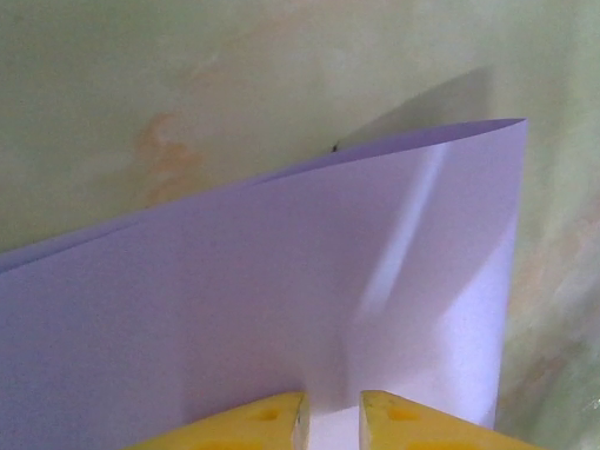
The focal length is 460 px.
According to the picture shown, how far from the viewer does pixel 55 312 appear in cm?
6.3

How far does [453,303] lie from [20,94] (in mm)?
85

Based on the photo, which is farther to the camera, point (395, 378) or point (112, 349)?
point (395, 378)

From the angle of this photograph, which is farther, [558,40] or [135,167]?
[558,40]

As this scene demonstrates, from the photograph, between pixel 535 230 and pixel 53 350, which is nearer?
pixel 53 350

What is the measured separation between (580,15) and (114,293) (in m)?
0.103

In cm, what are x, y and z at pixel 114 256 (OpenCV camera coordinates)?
(-2.5, 0.4, 6.4)

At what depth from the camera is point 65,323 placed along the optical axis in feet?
0.210

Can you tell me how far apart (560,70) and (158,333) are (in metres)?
0.095

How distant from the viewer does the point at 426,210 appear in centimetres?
8.5

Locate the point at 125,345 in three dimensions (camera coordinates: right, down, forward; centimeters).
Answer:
(-2.6, 1.8, 6.9)

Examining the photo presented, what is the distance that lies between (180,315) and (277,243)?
0.018 m

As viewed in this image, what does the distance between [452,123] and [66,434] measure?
8.3 cm

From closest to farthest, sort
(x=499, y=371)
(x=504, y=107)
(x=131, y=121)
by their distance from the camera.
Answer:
(x=131, y=121) → (x=504, y=107) → (x=499, y=371)

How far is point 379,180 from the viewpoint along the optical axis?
7.8 cm

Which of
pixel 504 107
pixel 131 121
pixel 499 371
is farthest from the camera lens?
pixel 499 371

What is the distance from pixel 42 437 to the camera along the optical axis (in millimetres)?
68

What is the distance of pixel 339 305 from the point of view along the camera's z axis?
3.32 inches

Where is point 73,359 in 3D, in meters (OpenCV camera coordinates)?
(-0.032, 0.019, 0.066)

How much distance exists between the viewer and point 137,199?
0.064m

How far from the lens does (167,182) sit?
66 millimetres

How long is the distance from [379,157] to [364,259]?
1.9cm

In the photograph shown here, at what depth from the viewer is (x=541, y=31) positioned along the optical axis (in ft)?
0.294
